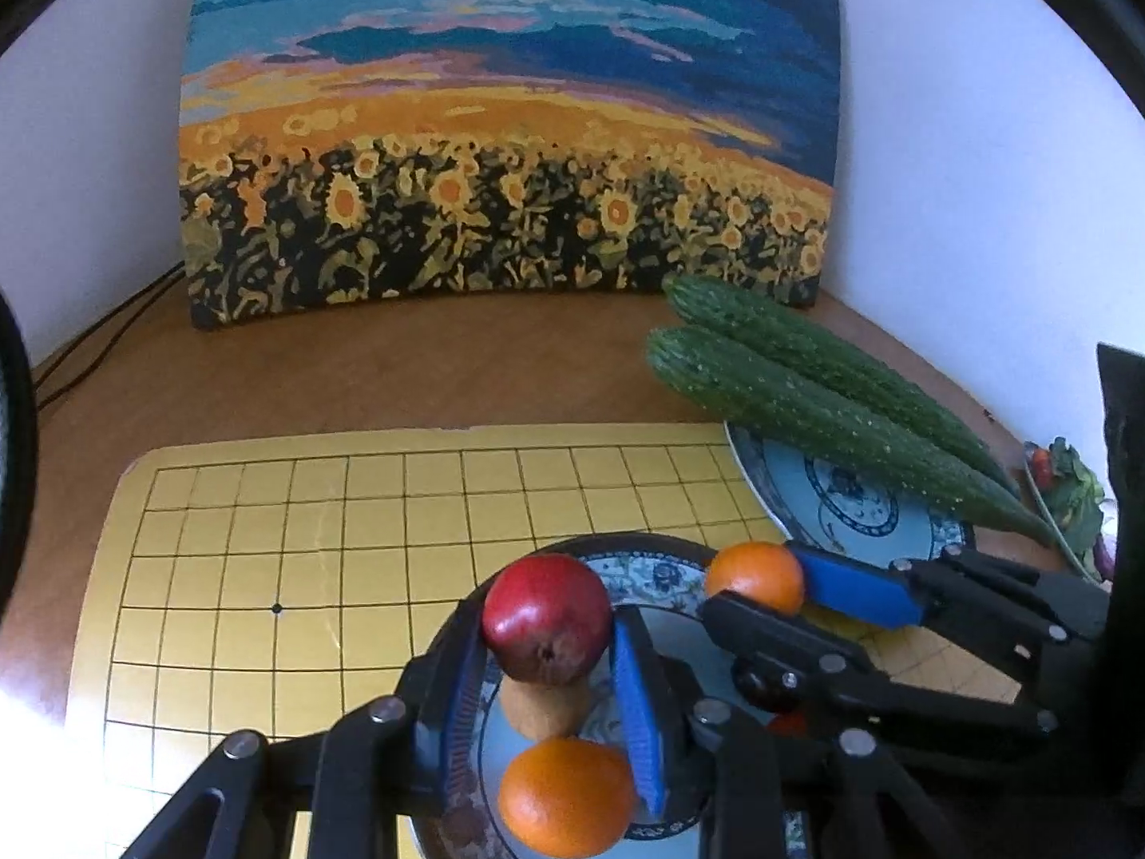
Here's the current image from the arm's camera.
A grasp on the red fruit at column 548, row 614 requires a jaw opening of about 3.0 centimeters.
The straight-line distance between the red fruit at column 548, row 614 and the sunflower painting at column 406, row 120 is 27.1 centimeters.
